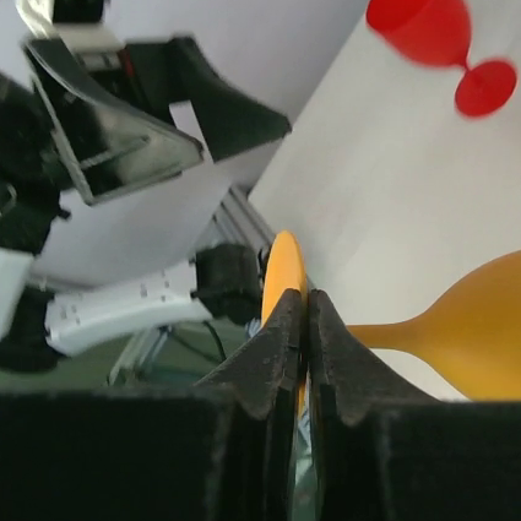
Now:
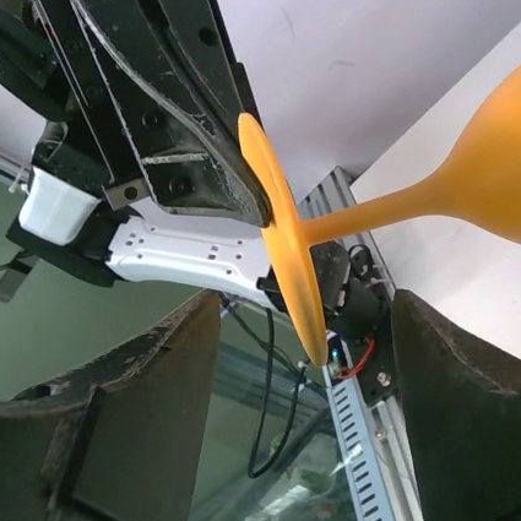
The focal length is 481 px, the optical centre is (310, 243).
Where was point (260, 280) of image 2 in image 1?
[192, 293]
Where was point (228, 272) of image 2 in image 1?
[163, 299]
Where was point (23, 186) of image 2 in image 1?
out of view
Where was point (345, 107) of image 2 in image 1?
hidden
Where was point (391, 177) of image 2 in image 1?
[279, 183]
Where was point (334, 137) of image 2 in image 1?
hidden
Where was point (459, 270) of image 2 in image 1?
[347, 246]
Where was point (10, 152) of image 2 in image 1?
out of view
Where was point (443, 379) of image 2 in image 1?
on the gripper
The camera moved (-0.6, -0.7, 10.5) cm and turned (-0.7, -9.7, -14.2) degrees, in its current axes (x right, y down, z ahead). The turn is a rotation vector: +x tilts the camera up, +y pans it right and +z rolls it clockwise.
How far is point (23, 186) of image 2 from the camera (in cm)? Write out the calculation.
In image 1: out of view, so can't triangulate
Depth ≈ 67.9 cm
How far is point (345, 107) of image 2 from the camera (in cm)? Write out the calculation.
In image 1: hidden, so can't triangulate
Depth ≈ 72.9 cm
